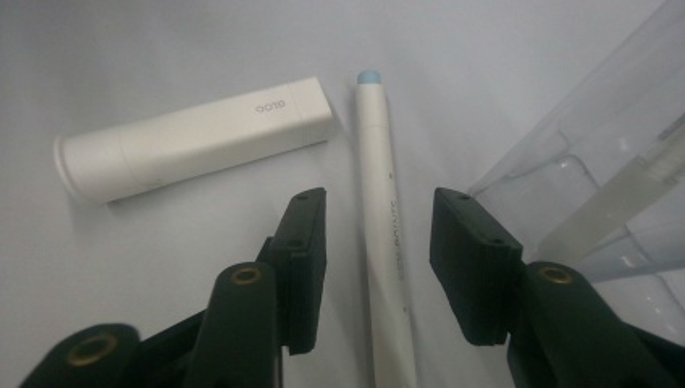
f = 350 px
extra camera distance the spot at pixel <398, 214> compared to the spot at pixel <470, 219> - 5.0 cm
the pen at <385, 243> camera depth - 12.1 cm
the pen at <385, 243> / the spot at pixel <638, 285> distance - 10.2 cm
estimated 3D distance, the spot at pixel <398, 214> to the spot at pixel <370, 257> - 2.0 cm
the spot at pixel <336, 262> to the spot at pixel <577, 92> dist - 14.1 cm
